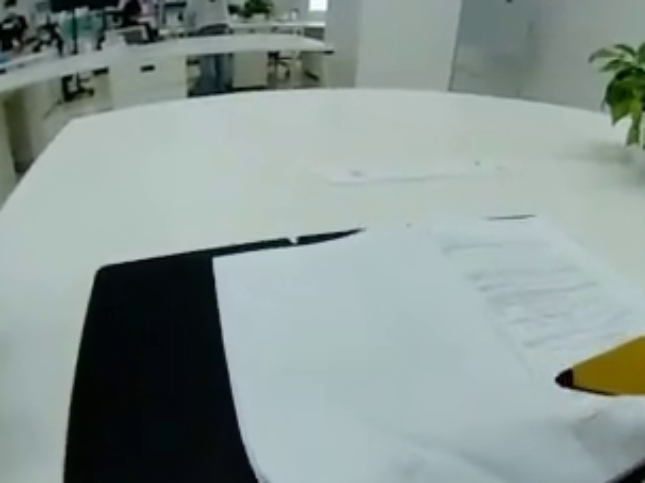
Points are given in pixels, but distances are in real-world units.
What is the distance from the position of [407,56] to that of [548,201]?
2.63m

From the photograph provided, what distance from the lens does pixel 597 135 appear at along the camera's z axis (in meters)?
1.00

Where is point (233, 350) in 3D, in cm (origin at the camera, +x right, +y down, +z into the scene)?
(-6.1, 7.2, 29.3)

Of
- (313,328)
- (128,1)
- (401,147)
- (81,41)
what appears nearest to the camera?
(313,328)

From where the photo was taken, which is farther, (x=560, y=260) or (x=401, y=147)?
(x=401, y=147)

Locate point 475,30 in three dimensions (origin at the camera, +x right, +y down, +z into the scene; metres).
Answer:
(1.181, -1.765, 3.233)

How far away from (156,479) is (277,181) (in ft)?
1.31

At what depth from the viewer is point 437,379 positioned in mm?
265

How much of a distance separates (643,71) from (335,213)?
2.542 ft

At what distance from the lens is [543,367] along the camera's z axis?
0.27 meters

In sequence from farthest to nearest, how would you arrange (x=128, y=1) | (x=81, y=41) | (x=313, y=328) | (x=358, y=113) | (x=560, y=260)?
(x=81, y=41) → (x=128, y=1) → (x=358, y=113) → (x=560, y=260) → (x=313, y=328)

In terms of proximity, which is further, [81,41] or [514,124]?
[81,41]

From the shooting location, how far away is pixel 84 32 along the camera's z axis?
4394mm

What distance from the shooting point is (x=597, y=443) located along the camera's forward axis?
0.21m

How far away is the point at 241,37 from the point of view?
2.86m

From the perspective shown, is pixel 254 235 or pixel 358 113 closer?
pixel 254 235

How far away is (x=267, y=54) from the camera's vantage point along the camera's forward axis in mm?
4775

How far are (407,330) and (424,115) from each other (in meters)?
0.71

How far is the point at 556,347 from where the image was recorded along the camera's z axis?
0.28 metres

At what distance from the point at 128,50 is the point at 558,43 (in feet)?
9.14

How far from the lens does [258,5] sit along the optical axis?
5092mm

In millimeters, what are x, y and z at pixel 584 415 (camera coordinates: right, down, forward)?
(163, 105, 230)

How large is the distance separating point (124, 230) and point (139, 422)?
254 mm
